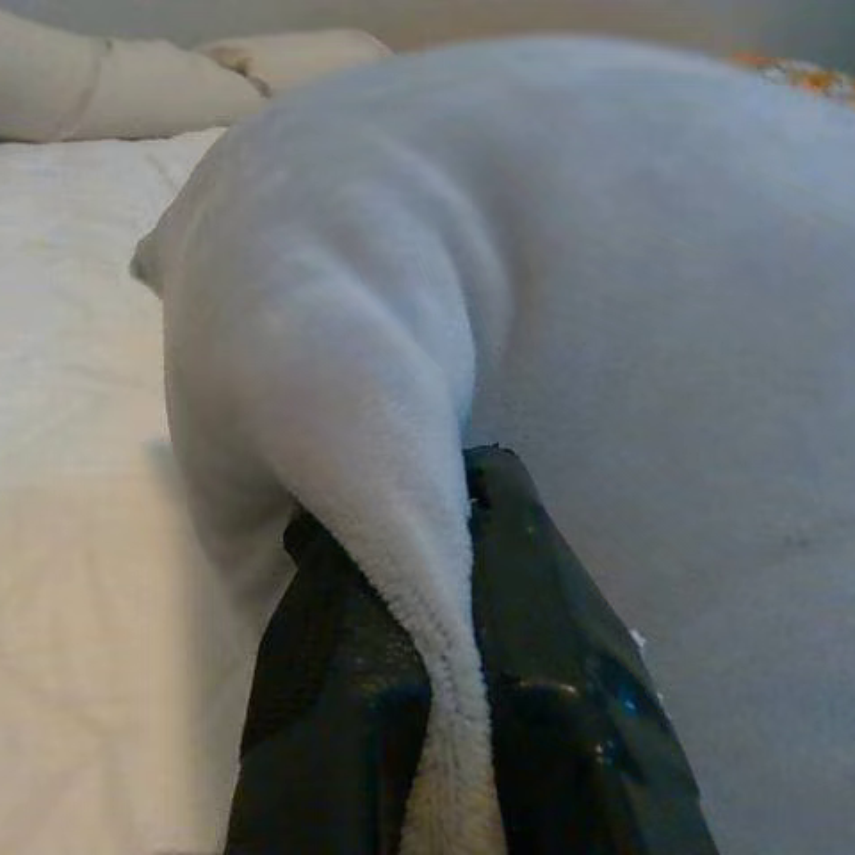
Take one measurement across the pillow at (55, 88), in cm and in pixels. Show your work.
True size ≈ 14.3 cm
Edge pixels: (44, 142), (68, 32)
Size in the image = √((68 − 44)² + (142 − 32)²) = 113 px
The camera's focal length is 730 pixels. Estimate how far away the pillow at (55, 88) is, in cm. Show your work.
Depth = focal length × true size / size in the image = 730 × 14.3 / 113 = 92.4 cm
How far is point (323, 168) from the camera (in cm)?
11.4
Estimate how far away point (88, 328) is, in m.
0.575
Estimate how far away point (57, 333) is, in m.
0.566
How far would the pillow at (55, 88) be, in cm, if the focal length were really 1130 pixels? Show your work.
Depth = focal length × true size / size in the image = 1130 × 14.3 / 113 = 143.0 cm
